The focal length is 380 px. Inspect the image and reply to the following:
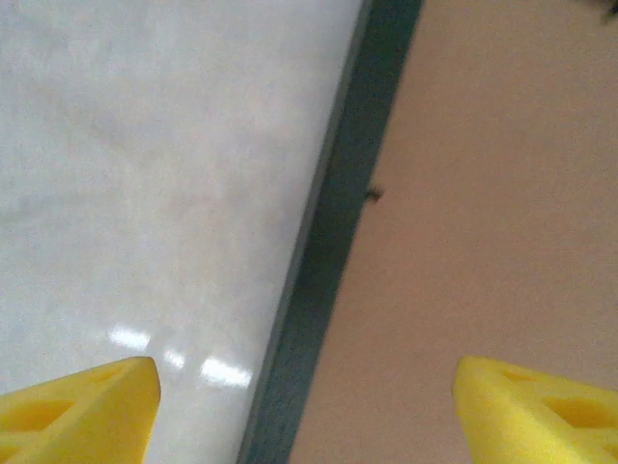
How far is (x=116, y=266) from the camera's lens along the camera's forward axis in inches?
6.44

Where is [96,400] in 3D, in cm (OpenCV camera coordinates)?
(-3.8, 3.1, 6.9)

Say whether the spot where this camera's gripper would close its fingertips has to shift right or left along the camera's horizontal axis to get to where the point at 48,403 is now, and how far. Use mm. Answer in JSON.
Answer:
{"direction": "left", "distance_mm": 48}

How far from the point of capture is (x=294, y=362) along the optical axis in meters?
0.17

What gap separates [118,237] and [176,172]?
37 millimetres

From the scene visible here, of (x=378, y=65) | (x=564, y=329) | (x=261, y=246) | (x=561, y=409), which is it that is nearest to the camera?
(x=561, y=409)

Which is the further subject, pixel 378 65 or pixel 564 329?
pixel 564 329

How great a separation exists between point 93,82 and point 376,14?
0.375 feet

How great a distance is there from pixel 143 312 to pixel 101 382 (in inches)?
3.88

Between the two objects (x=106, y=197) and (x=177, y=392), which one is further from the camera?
(x=177, y=392)

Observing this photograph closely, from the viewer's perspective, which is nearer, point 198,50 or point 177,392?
point 198,50

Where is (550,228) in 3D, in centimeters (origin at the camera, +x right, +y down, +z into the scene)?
(12.3, -0.2, 18.7)

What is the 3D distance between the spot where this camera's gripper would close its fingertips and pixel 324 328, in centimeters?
7.4

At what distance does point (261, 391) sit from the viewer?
0.17m

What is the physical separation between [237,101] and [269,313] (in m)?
0.10

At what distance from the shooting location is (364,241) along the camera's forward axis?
176 mm

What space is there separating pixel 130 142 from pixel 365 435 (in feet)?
0.59

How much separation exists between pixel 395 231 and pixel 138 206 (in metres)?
0.12

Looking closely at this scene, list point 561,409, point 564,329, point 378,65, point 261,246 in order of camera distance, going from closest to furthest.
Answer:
point 561,409 < point 378,65 < point 261,246 < point 564,329

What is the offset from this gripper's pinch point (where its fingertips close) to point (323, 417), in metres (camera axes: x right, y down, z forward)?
(0.009, 0.057, 0.097)

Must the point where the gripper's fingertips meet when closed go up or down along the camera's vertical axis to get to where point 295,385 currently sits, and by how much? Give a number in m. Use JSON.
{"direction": "down", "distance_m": 0.032}

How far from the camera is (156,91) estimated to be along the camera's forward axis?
0.15m

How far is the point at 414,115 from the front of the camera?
168mm

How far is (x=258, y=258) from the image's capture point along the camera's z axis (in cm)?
17.1

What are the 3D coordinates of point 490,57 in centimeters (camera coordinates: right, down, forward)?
(8.3, -7.8, 16.7)

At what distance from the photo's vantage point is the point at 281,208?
168 mm

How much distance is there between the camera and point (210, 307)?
0.566 ft
